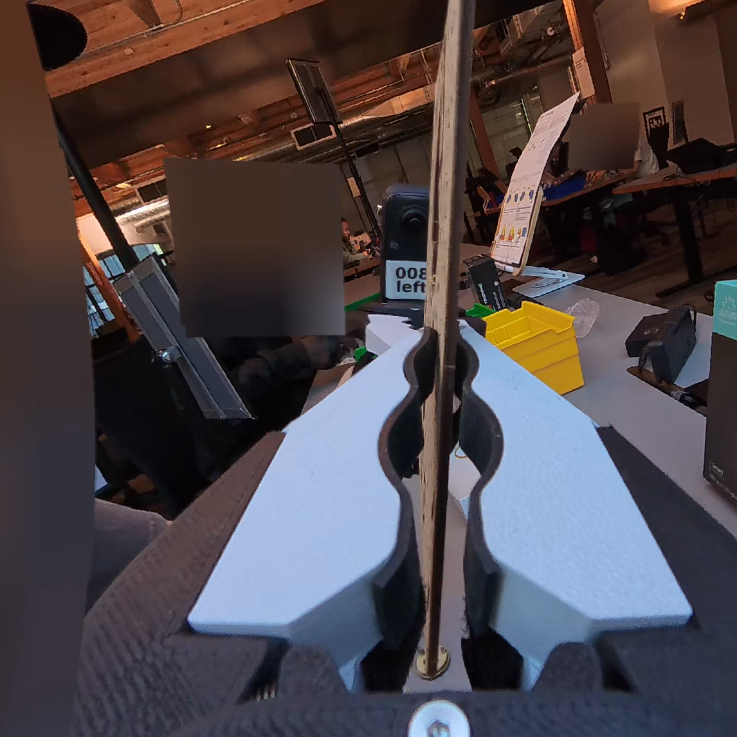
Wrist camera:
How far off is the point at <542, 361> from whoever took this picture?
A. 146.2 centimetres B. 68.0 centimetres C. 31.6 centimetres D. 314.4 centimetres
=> B
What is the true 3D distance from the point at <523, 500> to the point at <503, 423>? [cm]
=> 1.9 centimetres.
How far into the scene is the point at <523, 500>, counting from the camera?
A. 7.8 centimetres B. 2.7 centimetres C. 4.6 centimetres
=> A
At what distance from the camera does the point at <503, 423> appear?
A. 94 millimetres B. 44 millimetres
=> A
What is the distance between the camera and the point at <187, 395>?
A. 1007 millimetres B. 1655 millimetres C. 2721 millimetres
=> A
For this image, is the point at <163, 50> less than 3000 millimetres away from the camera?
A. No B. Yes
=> A
